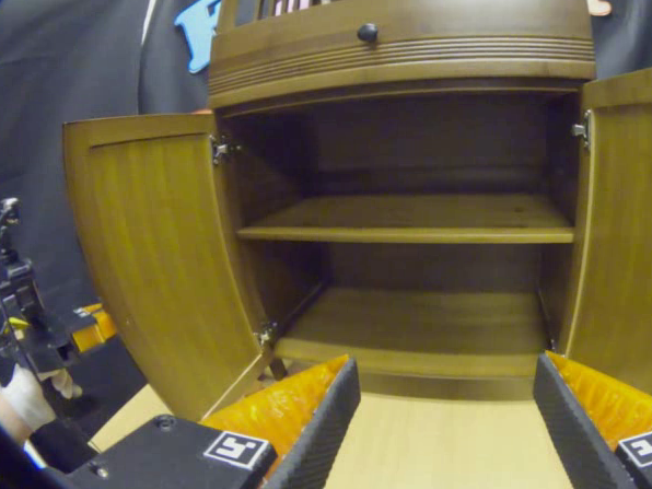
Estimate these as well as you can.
Q: In this image, which is closer: the drawer at (397, 42) or the shoe cabinet at (408, 184)?
A: drawer
Q: distance from the shoe cabinet at (408, 184) to the drawer at (397, 42) (cm)? Number only.
A: 44.5
Q: Guess how far the spot at pixel (647, 19) is from the lens. Measure in cm. Number only.
A: 49.6
Q: From this vantage point, how far off is the spot at pixel (170, 105) (cm)? Number only.
A: 102.1
Q: Is the spot at pixel (526, 368) less than 32cm out from the lens? Write 1 for yes and 0 for no.
A: 0
Q: Nearer to camera: the spot at pixel (563, 329), or the spot at pixel (263, 446)?
A: spot at pixel (263, 446)
Q: At what distance from the camera does the spot at pixel (645, 338) appear (cm)? Number only.
A: 19.3
Q: Less than 38cm between the lens and the spot at pixel (239, 146)? Write 1 for yes and 0 for no.
A: 0
